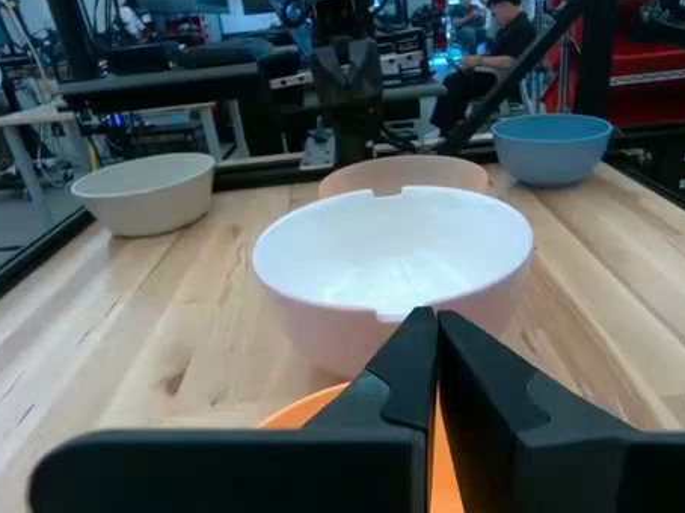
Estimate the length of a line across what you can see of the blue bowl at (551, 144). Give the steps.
True size ≈ 13.3 cm
Opposite edges: (497, 150), (605, 150)
Apparent size = 605 - 497 = 108 px
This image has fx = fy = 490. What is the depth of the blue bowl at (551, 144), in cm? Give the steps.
Distance from the camera = focal length · true size / apparent size = 490 · 13.3 / 108 = 60.3 cm
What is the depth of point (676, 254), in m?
0.453
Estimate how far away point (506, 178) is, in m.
0.680
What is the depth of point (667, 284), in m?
0.409
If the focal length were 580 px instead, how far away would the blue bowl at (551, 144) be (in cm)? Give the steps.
Distance from the camera = focal length · true size / apparent size = 580 · 13.3 / 108 = 71.4 cm
